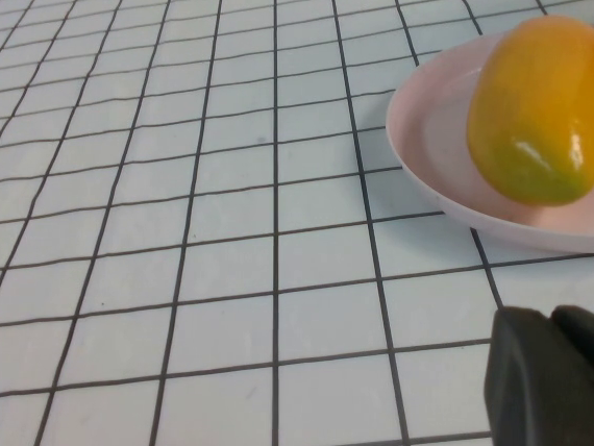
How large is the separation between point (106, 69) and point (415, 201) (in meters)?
0.293

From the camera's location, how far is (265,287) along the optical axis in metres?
0.291

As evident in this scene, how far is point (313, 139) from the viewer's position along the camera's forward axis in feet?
1.222

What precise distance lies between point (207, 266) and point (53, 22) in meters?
0.390

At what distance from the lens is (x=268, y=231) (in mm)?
319

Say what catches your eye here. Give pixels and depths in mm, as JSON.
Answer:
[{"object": "orange fruit", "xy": [546, 109], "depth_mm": 261}]

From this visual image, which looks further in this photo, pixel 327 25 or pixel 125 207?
pixel 327 25

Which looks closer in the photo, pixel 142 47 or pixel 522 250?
pixel 522 250

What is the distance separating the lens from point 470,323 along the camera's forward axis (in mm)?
256

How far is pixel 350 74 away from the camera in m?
0.420

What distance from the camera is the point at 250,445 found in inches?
9.21

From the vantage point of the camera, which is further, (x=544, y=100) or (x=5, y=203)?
(x=5, y=203)

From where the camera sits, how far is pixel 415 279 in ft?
0.914

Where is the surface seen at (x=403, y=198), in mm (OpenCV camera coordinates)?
(54, -12, 319)

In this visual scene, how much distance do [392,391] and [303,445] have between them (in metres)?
0.039

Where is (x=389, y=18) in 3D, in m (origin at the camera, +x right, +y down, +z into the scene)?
(0.069, -0.153, 0.471)

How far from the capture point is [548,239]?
0.858 ft

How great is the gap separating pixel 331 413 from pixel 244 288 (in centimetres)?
7.9
